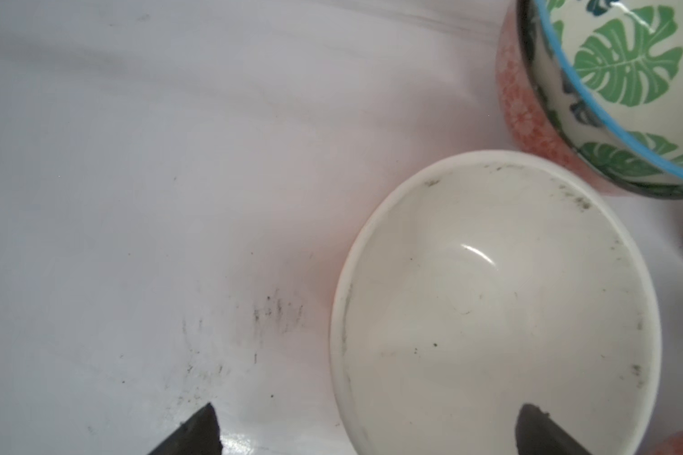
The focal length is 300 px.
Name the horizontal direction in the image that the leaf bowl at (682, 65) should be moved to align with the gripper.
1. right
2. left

2

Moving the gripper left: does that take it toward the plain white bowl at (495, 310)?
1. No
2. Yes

1

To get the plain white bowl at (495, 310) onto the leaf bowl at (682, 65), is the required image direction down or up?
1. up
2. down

1

